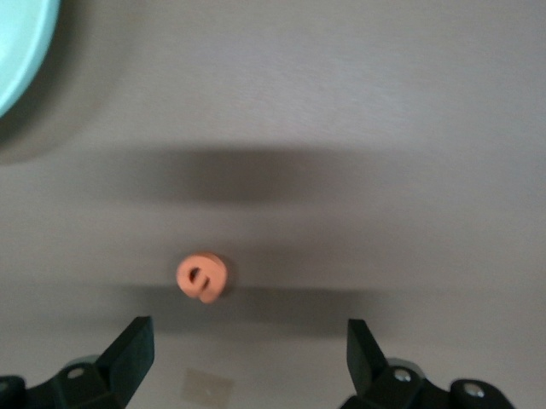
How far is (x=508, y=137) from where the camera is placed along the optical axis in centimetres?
16.6

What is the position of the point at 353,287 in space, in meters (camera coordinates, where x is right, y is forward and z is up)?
(0.044, 0.185, -0.046)

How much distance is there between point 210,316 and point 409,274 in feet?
0.379

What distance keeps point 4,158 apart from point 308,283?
0.183 m

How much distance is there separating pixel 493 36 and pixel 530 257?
4.58 inches

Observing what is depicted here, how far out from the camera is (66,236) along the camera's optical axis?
7.39 inches

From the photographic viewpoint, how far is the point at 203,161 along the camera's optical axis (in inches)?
6.95

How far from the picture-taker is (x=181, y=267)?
0.177 metres

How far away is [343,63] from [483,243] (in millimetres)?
121

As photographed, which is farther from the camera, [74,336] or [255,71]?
[74,336]

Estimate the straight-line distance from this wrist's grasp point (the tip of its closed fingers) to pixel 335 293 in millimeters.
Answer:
51

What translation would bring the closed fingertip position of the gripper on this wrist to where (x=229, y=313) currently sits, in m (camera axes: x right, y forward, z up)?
(-0.015, 0.028, -0.003)

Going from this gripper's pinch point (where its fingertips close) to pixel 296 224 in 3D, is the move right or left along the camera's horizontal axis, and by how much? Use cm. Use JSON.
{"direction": "right", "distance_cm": 2.2}

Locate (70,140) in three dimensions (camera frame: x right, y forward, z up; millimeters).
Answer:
(-111, 178, 36)

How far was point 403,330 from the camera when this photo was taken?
0.188 m

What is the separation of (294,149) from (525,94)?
117 millimetres

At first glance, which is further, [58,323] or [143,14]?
[58,323]

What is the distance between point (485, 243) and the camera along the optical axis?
0.177 m

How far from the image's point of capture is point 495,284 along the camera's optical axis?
0.180 m

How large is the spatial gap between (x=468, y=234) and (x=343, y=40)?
0.397 feet

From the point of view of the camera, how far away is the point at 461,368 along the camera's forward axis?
191 millimetres

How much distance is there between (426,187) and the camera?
0.567 ft

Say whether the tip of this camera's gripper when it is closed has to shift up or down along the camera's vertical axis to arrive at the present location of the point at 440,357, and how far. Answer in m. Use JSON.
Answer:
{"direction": "down", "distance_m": 0.029}

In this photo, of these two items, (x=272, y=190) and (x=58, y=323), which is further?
(x=58, y=323)

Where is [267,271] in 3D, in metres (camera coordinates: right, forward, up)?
(-0.004, 0.186, -0.037)
